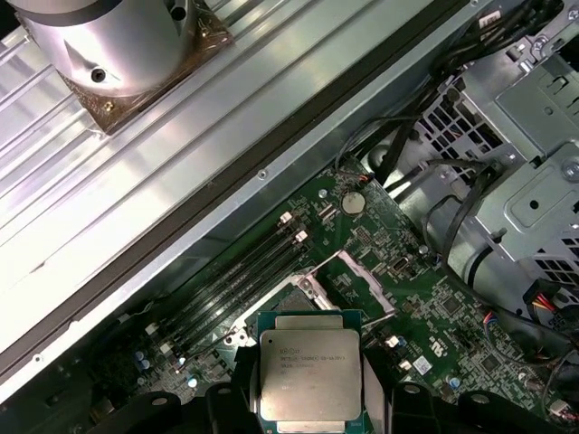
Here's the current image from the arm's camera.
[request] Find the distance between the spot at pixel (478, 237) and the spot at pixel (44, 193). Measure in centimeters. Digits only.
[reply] 41.1
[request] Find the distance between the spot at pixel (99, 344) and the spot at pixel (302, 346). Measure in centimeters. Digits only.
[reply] 20.7
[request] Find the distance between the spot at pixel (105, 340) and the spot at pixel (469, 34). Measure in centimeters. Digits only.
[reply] 35.5
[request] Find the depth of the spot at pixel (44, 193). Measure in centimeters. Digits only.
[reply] 34.0
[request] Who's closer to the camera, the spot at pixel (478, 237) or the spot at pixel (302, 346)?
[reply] spot at pixel (302, 346)
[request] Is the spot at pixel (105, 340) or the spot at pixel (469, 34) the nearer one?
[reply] spot at pixel (469, 34)
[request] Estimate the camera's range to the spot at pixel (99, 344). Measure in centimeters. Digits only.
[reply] 28.0
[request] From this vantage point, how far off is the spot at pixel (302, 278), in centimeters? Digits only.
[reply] 30.9
